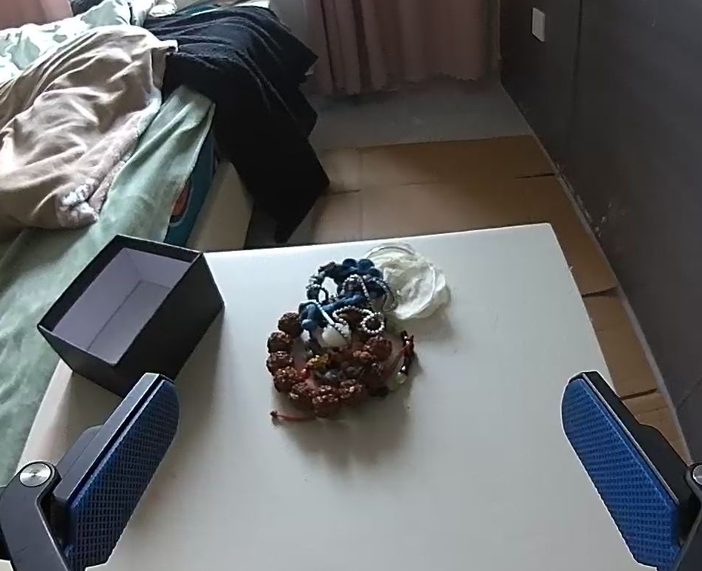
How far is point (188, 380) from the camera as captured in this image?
32.3 centimetres

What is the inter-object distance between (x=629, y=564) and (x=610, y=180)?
86.6cm

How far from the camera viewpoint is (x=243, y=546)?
0.233 m

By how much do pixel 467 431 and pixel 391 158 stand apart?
1.142 m

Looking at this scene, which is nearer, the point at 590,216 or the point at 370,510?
the point at 370,510

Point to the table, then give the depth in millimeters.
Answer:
(361, 552), 225 millimeters

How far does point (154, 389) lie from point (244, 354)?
9.47 inches

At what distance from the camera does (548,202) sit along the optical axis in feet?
3.540

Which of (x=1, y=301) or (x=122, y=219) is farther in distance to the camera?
(x=122, y=219)

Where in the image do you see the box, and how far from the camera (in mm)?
(131, 315), 371 mm

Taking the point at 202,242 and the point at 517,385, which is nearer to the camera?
the point at 517,385

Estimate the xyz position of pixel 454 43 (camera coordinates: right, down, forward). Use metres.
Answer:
(0.368, -0.859, 1.441)

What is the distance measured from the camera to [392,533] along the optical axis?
0.756 feet

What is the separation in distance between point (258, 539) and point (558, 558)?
0.169 m

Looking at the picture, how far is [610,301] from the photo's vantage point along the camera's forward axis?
83.5 cm

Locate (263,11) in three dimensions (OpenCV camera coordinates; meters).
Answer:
(-0.257, -0.773, 1.119)

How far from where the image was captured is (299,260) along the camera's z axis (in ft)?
1.304

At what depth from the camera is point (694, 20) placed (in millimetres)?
447

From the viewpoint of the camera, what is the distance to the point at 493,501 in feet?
0.765
